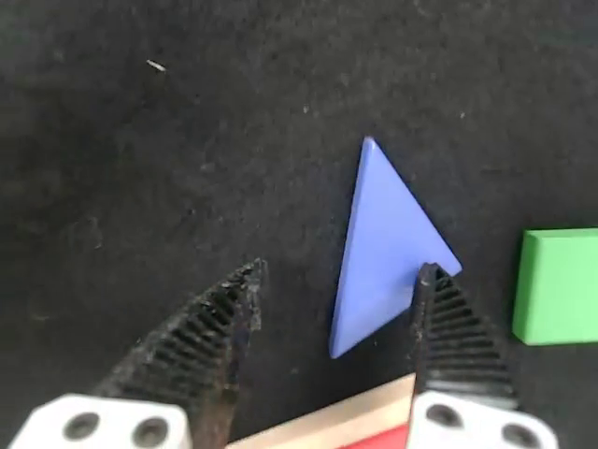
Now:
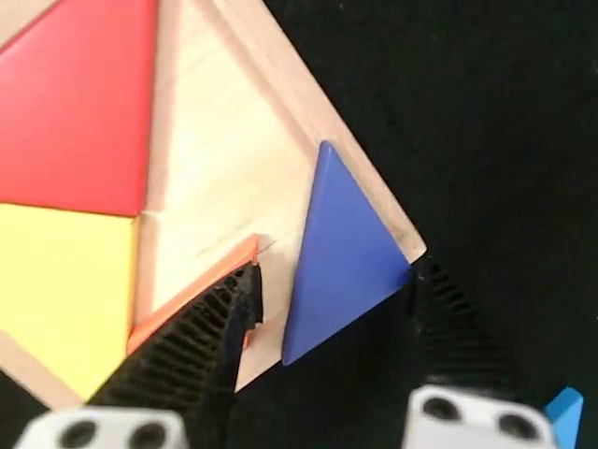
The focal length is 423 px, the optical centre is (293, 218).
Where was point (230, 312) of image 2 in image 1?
on the gripper
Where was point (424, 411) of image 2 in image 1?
on the gripper
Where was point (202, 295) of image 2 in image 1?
on the gripper
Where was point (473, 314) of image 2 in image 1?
on the gripper
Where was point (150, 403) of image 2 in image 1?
on the gripper
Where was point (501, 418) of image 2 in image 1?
on the gripper
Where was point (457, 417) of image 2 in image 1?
on the gripper
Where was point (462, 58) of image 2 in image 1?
out of view
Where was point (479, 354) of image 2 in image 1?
on the gripper
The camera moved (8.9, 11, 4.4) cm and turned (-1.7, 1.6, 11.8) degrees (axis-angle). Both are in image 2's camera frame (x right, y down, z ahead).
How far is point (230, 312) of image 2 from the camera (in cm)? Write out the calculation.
Match in image 1: it moves with the camera, so can't triangulate
Estimated depth ≈ 10.4 cm
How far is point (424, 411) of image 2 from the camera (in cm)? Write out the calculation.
Match in image 1: it moves with the camera, so can't triangulate
Estimated depth ≈ 7.7 cm
